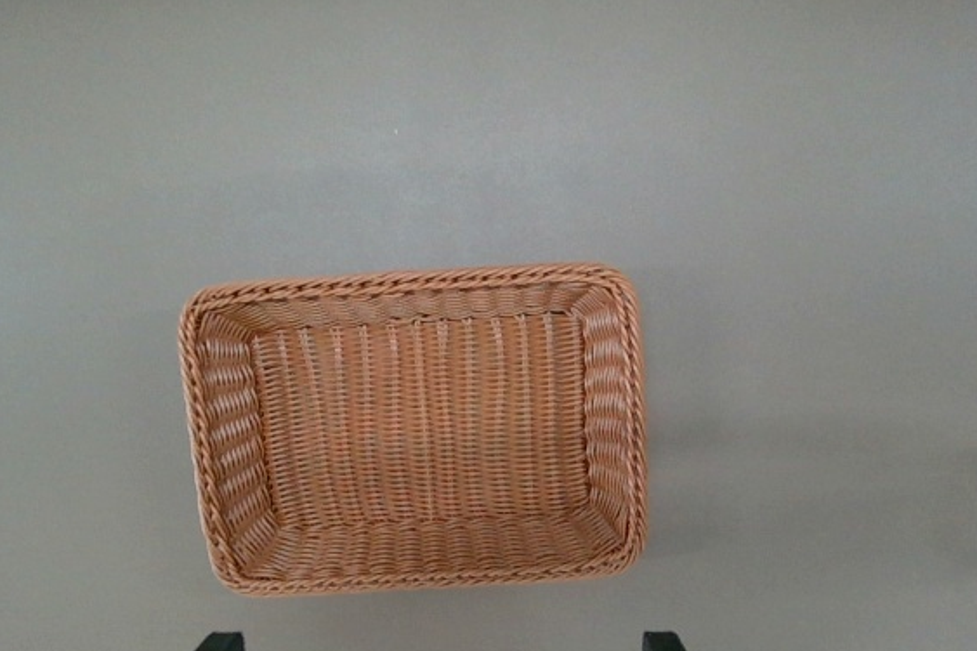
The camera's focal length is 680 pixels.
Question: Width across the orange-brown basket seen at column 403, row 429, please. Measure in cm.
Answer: approx. 24.1 centimetres

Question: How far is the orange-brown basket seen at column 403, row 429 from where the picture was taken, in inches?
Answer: approx. 22.2 inches

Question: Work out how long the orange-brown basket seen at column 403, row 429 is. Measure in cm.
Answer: approx. 33.7 centimetres

